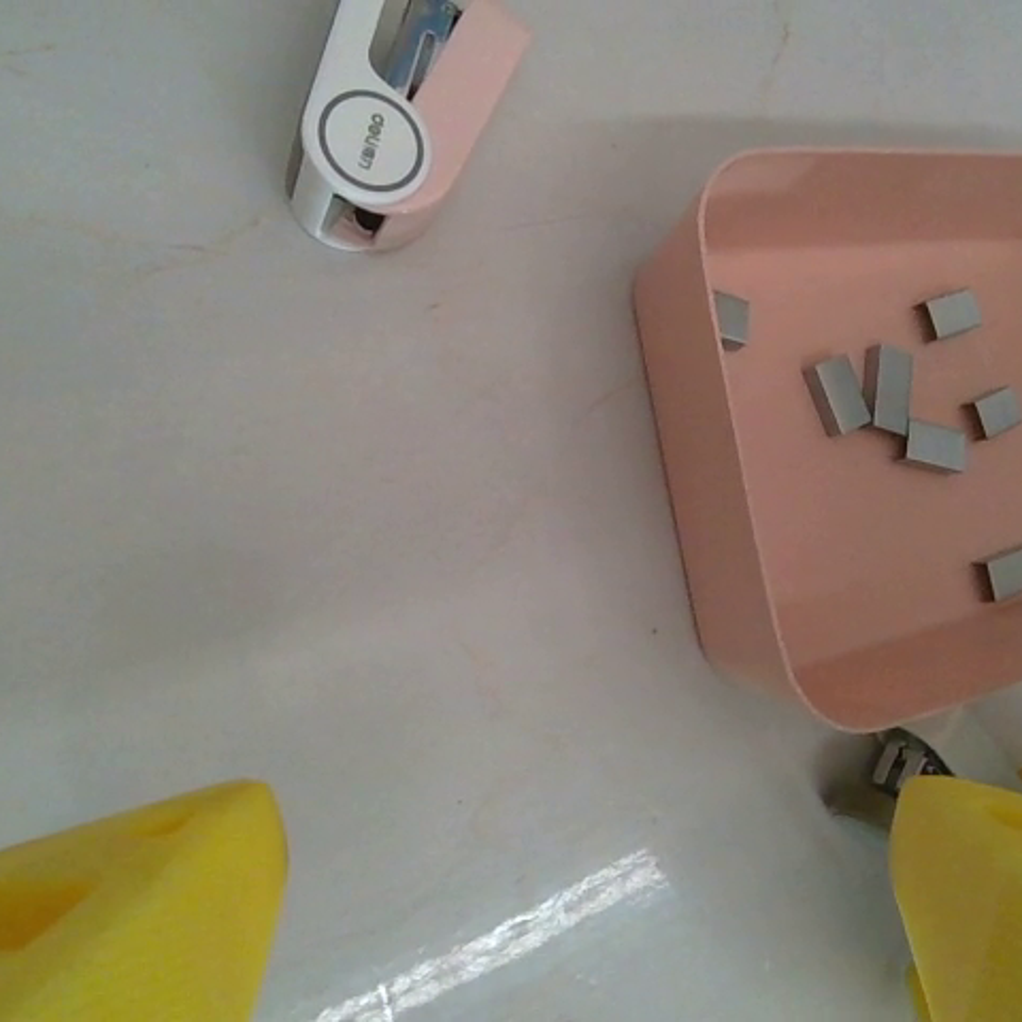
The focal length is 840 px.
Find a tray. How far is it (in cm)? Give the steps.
Location: (703, 490)
Opposite edges: (893, 152), (1005, 686)
Apparent size = √((1005 − 893)² + (686 − 152)²) = 546 px
Physical size ≈ 13.2 cm
Depth = focal length × physical size / apparent size = 840 × 13.2 / 546 = 20.3 cm
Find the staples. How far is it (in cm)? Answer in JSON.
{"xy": [891, 394], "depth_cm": 24.0}
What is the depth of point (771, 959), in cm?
21.4
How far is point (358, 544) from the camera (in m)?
0.18
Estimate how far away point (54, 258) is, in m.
0.17
